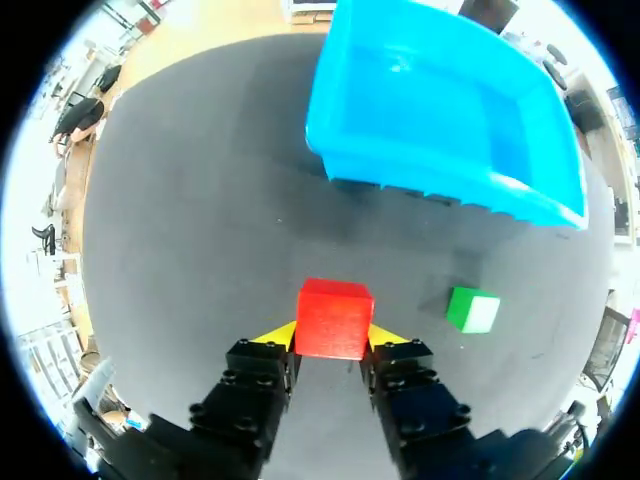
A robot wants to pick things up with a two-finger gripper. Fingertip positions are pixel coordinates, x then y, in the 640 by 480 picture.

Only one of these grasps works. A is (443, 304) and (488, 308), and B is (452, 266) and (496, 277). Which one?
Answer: A

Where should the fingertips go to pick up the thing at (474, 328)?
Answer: [[424, 315], [501, 298]]

